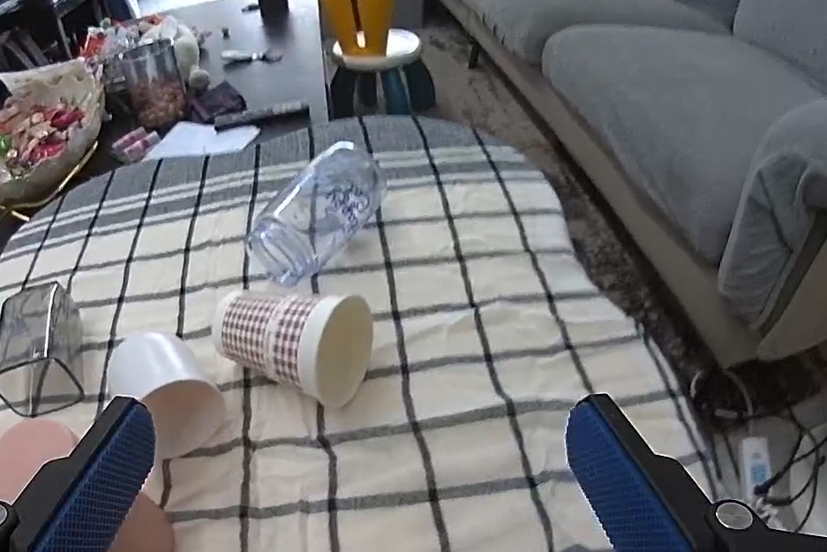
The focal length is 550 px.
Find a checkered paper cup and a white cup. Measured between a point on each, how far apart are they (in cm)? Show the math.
Checkered paper cup: pixel (310, 344), depth ≈ 30.9 cm
White cup: pixel (158, 371), depth ≈ 29.9 cm
Gap across the image ≈ 9.2 cm
Depth gap = 30.9 - 29.9 = 1.0 cm
Distance = √(gap across the image² + depth gap²) = √(9.2² + 1.0²) = 9.3 cm
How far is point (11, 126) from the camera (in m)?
0.756
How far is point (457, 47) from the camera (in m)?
2.035
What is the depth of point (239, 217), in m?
0.510
